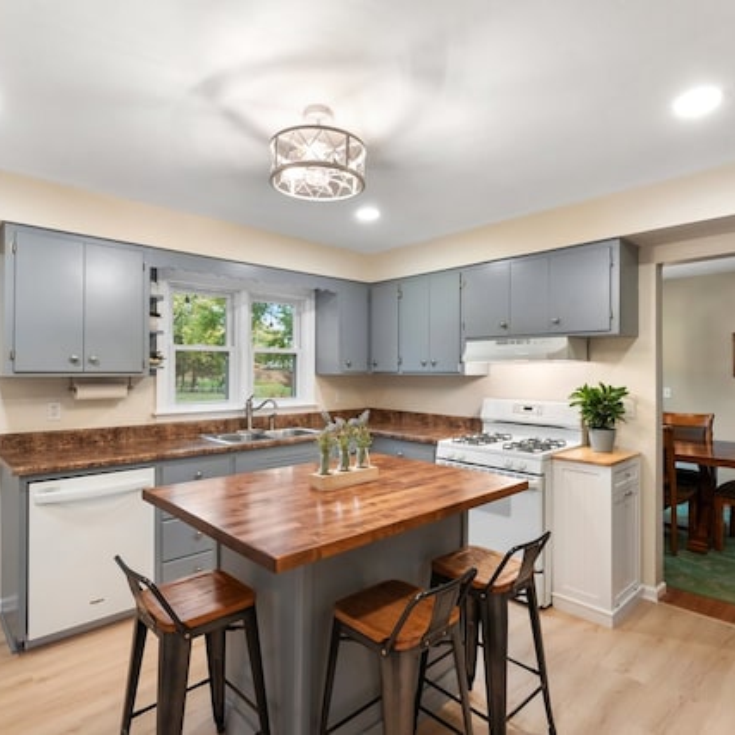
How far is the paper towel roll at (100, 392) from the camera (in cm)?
334.4
